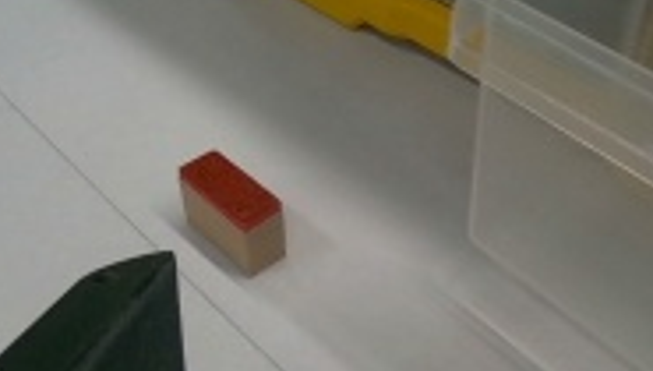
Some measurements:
Using depth, how far is the point at (651, 167) from the point at (432, 351)? Answer: Somewhere around 101mm.
Give the depth of the small red-topped block relative to the camera. It may not be in the frame, in which case answer "null". Answer: The camera is 231mm from the small red-topped block.
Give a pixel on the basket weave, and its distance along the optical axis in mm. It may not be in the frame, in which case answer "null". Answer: null
